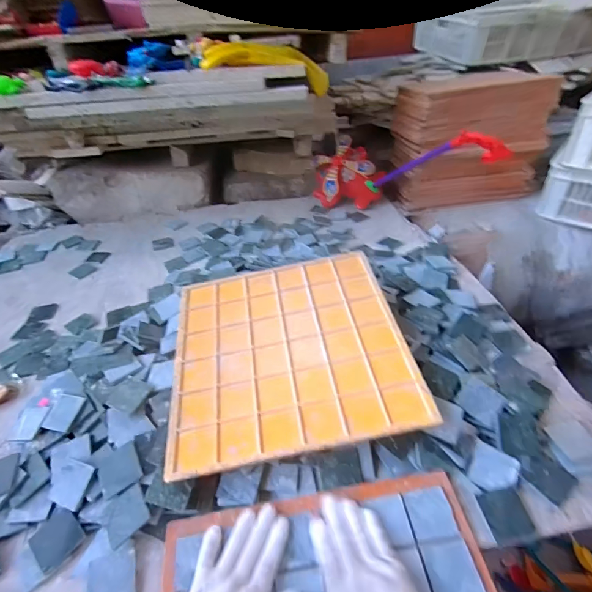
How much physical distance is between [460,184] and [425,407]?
0.88 metres

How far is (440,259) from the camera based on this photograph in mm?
795

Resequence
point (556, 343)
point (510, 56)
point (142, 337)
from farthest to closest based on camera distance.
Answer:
point (510, 56), point (556, 343), point (142, 337)

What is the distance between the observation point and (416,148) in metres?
0.94

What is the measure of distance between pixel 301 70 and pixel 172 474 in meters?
0.78

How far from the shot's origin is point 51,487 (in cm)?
46.0

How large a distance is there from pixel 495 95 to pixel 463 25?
0.45 metres

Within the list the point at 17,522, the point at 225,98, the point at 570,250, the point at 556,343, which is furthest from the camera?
the point at 556,343

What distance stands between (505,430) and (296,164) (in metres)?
1.04

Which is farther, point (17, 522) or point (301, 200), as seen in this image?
point (301, 200)

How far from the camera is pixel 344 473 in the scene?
43.7 cm

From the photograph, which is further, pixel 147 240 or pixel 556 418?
pixel 147 240

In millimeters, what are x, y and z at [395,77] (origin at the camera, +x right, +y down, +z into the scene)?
(362, -796, 1281)

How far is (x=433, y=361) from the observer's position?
1.737 ft

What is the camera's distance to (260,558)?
1.227 ft

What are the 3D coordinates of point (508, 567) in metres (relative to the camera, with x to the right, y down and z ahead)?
(0.449, 0.573, 0.743)

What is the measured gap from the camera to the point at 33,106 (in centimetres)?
76.0

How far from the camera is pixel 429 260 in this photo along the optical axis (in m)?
0.79

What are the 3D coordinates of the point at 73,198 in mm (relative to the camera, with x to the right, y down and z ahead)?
(-681, -299, 1078)

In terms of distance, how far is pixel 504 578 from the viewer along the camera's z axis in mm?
737

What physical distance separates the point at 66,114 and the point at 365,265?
74.5cm

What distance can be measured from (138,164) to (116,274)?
0.38 meters

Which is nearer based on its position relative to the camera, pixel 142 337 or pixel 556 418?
pixel 556 418
